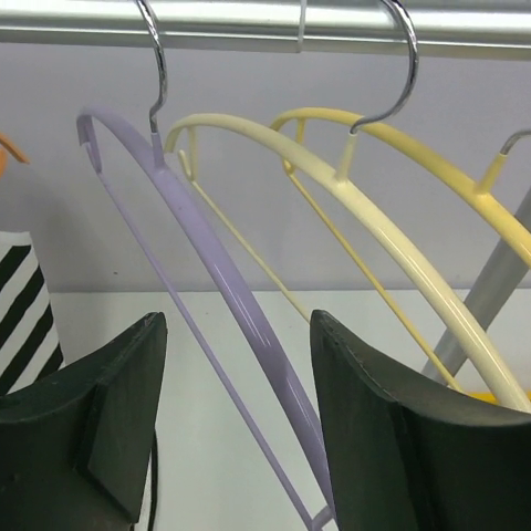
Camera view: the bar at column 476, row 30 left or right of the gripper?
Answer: Right.
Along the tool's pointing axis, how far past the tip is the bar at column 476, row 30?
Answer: 7.0 centimetres.
